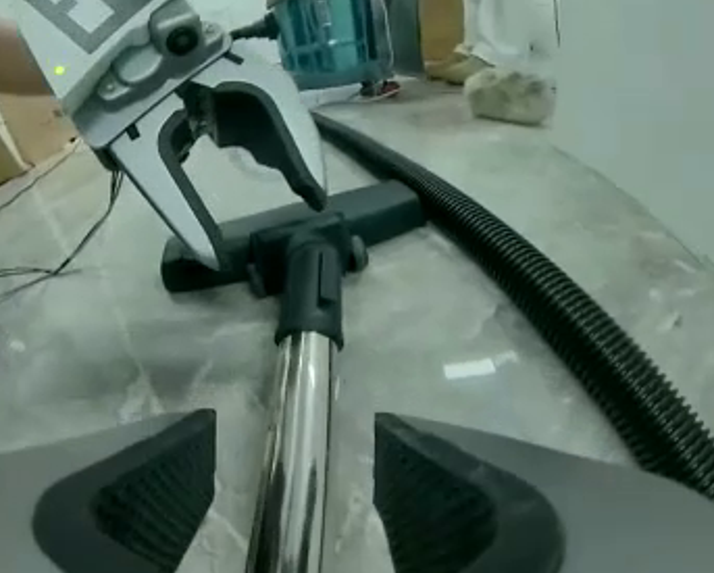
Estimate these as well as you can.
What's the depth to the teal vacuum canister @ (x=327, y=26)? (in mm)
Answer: 655 millimetres.
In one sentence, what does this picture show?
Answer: Two grippers are positioned around a vacuum cleaner's metal tube and black floor head on a shiny grey floor.
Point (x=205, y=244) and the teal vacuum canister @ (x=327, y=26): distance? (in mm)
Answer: 821 millimetres.
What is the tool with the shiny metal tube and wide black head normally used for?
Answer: It is normally used for vacuuming dirt and dust off floors.
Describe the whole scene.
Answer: A shiny metal tube with a wide black floor head lies on a glossy grey floor, with a ribbed black hose running along its right side. A light-coloured gripper with black-lined jaws reaches in from the upper left, and the jaws of another gripper frame the tube at the bottom. In the background are a teal container, some brownish objects and a white wall, with thin dark wires on the left.
